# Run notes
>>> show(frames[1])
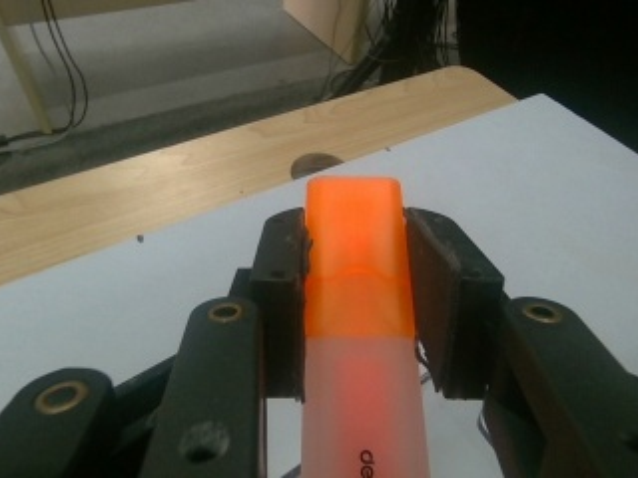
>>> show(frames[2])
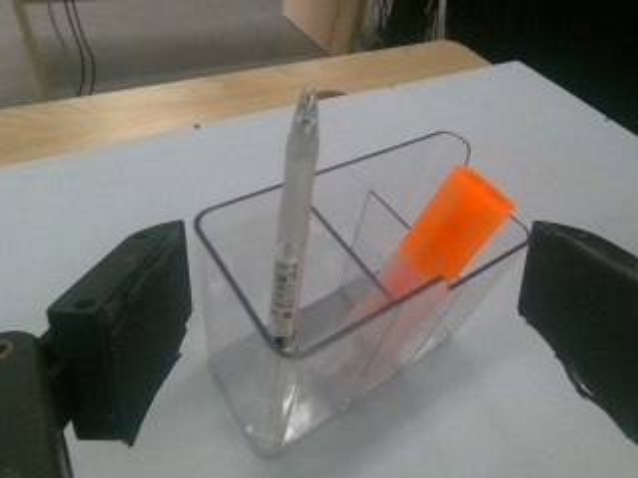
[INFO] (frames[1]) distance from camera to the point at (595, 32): 79.4 cm
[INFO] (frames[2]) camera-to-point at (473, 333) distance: 25.2 cm
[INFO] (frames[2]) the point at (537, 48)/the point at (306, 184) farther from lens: the point at (537, 48)
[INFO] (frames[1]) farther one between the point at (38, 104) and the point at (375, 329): the point at (38, 104)
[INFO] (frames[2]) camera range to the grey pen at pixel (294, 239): 15.7 cm
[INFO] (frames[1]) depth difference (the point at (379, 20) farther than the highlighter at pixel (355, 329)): 157.4 cm
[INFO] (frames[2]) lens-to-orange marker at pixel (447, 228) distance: 15.4 cm
